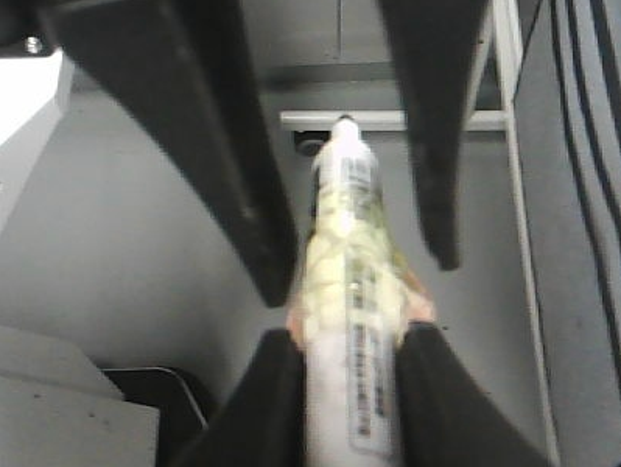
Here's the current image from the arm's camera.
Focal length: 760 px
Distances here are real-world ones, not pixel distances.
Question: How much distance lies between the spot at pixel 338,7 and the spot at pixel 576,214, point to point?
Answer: 64.5 centimeters or so.

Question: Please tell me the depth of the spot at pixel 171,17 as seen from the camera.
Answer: I'd estimate 11.7 centimeters.

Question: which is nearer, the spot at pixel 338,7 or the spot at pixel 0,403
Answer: Closer: the spot at pixel 0,403

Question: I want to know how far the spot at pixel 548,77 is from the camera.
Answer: That's 60.9 centimeters.

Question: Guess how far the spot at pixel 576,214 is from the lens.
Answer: Its depth is about 54.7 centimeters.

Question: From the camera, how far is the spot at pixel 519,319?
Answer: 110.7 centimeters from the camera.

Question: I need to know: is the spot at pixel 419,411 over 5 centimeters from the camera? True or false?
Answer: true

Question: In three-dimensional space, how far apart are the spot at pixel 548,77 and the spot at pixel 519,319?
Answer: About 56.8 centimeters apart.

